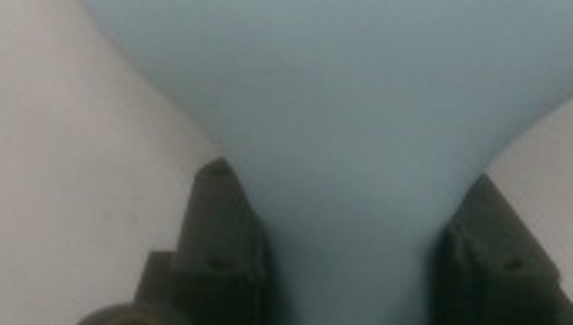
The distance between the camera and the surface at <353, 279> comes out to 3.2 in.
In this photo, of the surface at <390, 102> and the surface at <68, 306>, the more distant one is the surface at <68, 306>.
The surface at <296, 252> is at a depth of 3.2 in.
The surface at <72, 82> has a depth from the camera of 5.0 in.
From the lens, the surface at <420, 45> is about 2.8 in away.
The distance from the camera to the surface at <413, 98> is 2.9 in.
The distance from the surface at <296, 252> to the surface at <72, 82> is 2.6 in.
